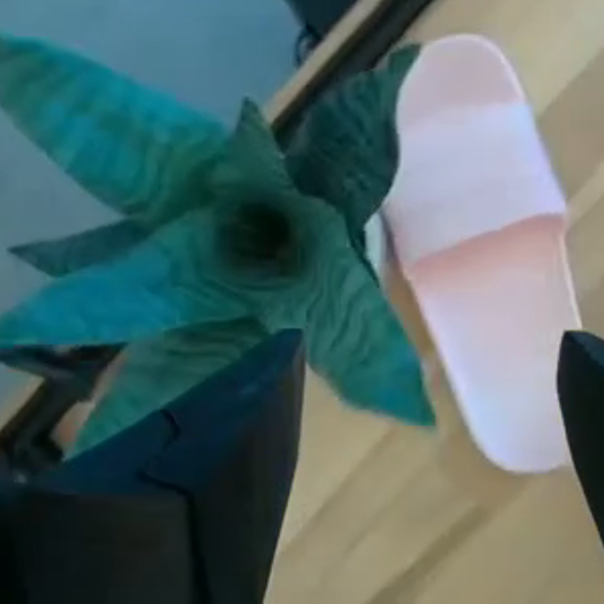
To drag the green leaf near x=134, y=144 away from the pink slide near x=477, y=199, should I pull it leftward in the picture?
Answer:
Yes.
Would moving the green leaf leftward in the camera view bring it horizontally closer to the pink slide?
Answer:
No.
